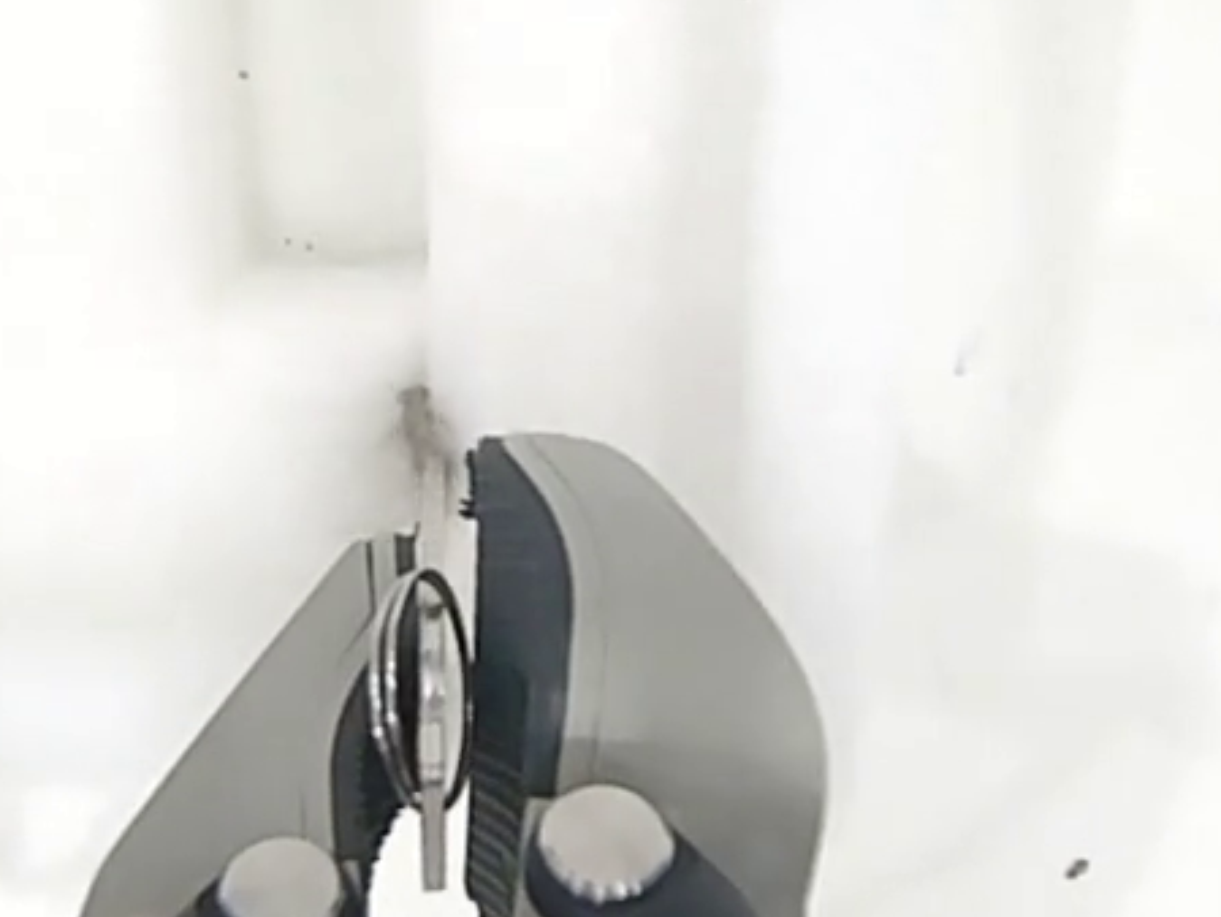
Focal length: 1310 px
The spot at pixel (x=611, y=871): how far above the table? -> 93 mm
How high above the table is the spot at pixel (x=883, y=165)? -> 0 mm
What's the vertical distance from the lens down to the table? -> 160 mm
